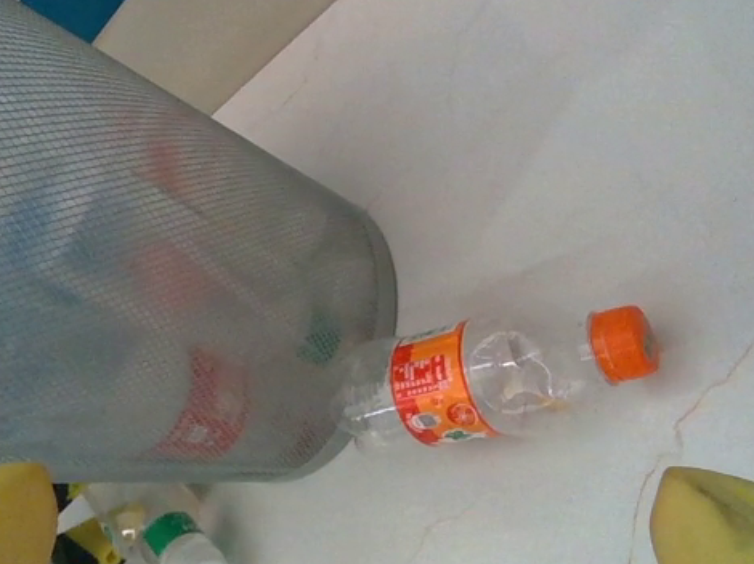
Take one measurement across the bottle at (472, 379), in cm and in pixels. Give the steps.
Physical span ≈ 15.3 cm
Opposite edges: (339, 395), (657, 359)
Span in pixels = √((657 − 339)² + (395 − 359)²) = 320 px
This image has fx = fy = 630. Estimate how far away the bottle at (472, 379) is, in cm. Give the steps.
Distance = focal length × physical span ÷ span in pixels = 630 × 15.3 ÷ 320 = 30.1 cm
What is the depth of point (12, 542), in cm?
8.3
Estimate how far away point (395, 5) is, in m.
0.492
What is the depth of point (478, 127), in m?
0.393
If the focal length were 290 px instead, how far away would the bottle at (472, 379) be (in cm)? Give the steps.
Distance = focal length × physical span ÷ span in pixels = 290 × 15.3 ÷ 320 = 13.9 cm
